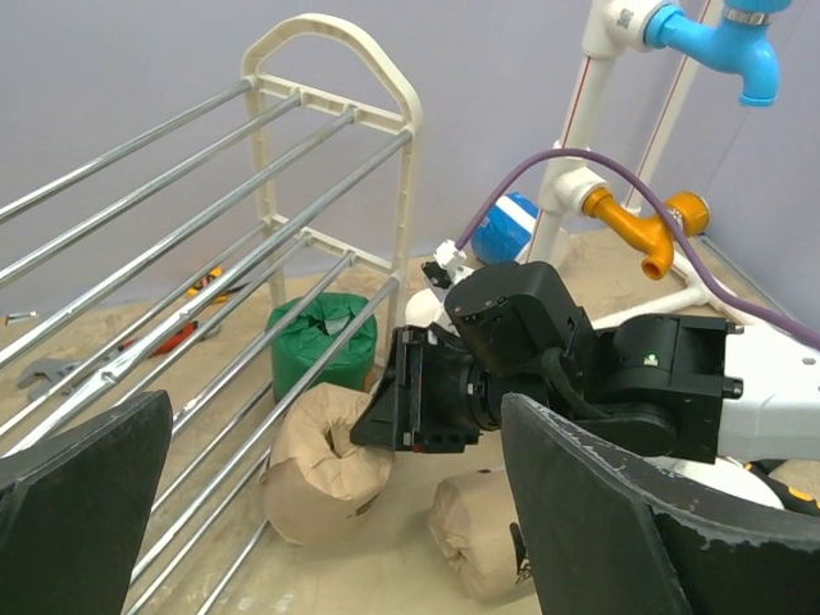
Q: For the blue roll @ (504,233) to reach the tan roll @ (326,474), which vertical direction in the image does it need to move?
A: down
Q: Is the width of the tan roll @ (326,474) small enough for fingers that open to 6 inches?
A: yep
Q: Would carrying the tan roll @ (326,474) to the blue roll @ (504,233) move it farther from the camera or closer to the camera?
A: farther
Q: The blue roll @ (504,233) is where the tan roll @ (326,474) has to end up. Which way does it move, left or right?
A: right
